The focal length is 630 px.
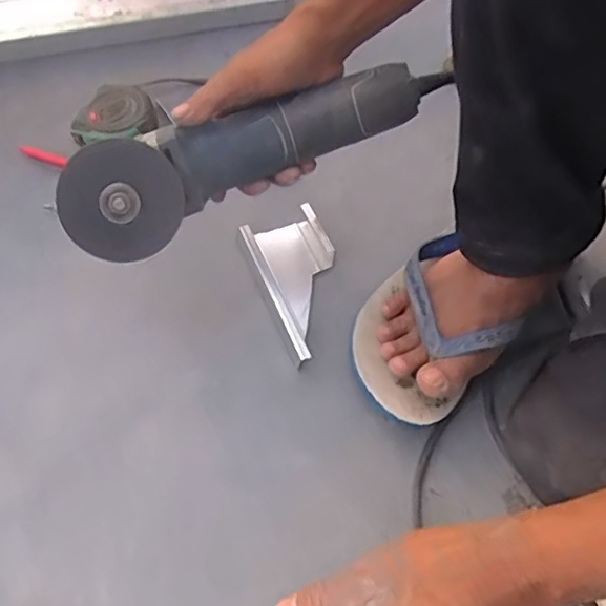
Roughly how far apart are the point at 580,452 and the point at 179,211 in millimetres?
319

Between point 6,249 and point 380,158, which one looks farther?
point 380,158

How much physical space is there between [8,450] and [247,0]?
56.8 centimetres

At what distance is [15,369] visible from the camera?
0.555m

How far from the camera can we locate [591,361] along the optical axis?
0.461 metres

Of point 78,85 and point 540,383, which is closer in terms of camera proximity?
point 540,383

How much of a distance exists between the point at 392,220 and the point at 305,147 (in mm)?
192

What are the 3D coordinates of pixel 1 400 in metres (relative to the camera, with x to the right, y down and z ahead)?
(-0.269, 0.087, 0.540)

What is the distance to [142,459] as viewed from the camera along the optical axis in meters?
0.525

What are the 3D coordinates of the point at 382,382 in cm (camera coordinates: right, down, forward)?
(6.5, 6.6, 54.2)

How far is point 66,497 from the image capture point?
1.669ft

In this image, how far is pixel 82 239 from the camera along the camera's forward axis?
445 mm

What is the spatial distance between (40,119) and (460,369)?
547mm

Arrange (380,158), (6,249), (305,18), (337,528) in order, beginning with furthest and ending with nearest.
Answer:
(380,158)
(6,249)
(337,528)
(305,18)

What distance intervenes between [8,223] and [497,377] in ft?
1.621

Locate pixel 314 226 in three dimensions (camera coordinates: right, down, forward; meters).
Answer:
(0.010, -0.076, 0.609)

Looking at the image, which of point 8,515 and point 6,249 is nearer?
point 8,515

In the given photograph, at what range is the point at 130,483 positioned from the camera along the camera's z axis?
517mm

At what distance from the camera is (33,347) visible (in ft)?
1.859

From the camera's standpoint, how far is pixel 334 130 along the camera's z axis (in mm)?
490

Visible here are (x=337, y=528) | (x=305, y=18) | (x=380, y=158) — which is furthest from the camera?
(x=380, y=158)

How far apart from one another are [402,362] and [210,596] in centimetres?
23.9

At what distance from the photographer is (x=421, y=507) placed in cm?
52.9
